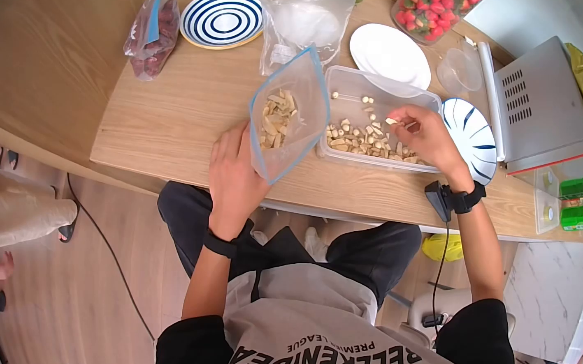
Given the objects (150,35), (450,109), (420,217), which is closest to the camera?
(150,35)

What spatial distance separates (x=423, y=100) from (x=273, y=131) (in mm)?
319

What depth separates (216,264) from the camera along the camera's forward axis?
35.0 centimetres

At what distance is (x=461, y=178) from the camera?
30.4 cm

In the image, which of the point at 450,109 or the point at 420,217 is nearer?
the point at 420,217

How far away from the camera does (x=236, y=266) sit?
55.1 centimetres

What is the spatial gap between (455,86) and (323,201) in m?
0.446

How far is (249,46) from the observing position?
1.391ft

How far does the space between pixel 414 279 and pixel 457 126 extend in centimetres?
118.7

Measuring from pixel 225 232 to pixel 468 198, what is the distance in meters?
0.362

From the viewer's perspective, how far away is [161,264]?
109.5 centimetres

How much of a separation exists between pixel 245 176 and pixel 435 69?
0.501 m

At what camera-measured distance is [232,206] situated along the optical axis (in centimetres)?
34.4

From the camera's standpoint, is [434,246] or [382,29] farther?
[434,246]

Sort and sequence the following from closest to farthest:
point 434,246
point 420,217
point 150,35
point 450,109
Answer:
point 150,35, point 420,217, point 450,109, point 434,246

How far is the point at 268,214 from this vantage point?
122.2 cm

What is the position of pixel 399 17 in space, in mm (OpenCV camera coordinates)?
(250, -399, 473)

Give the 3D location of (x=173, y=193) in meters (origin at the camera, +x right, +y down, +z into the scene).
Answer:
(-0.328, 0.032, 0.645)

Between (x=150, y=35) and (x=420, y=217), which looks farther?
(x=420, y=217)

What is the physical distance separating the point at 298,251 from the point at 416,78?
1.693 ft

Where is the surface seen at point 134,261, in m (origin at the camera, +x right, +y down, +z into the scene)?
(-0.811, 0.397, 1.064)

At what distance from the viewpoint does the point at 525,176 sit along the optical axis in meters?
0.496

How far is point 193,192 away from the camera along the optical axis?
0.626 m
